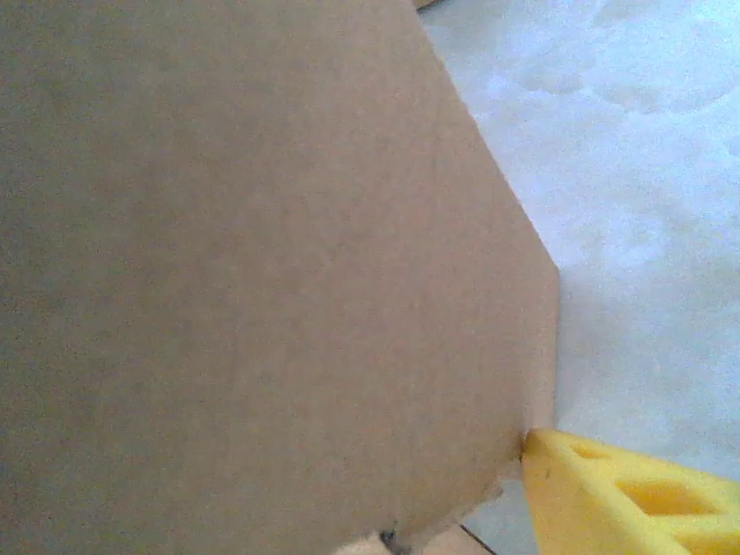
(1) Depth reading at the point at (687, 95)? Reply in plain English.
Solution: The point at (687, 95) sits about 4.8 inches away.
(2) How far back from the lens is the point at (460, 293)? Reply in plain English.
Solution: Its depth is about 2.8 inches.
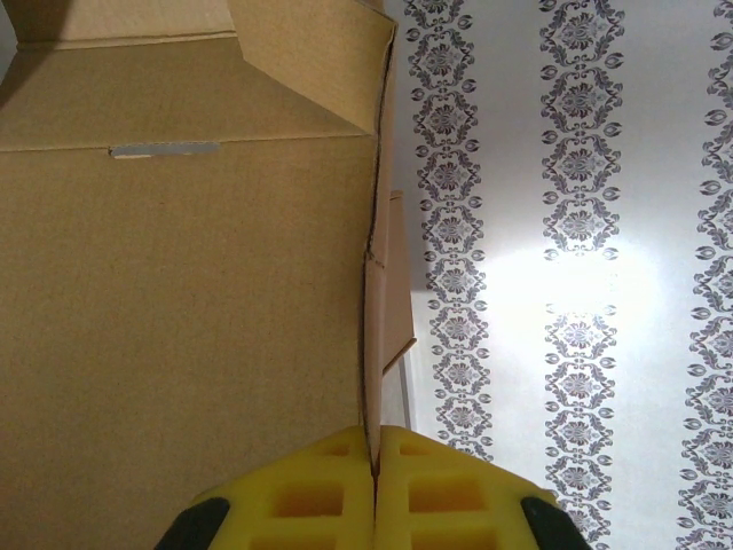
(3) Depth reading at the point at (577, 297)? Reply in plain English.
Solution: The point at (577, 297) sits about 18.6 inches away.
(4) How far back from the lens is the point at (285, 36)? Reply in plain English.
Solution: Its depth is about 6.0 inches.
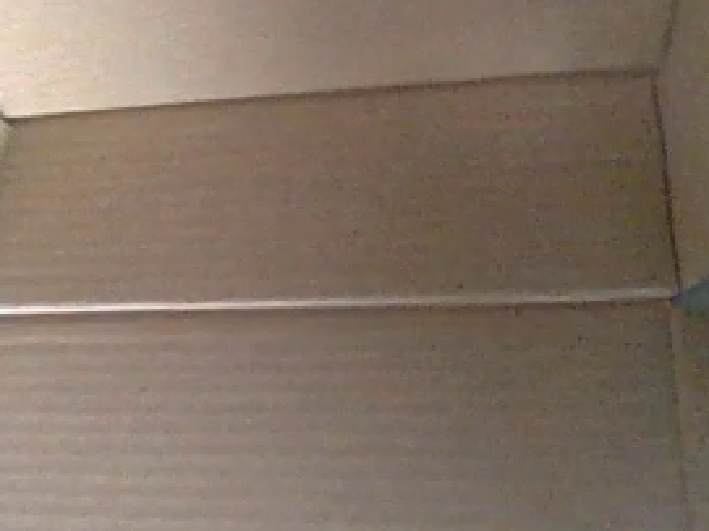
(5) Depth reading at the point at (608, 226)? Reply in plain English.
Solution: The point at (608, 226) sits about 8.1 inches away.
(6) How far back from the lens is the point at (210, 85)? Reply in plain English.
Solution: Its depth is about 8.7 inches.
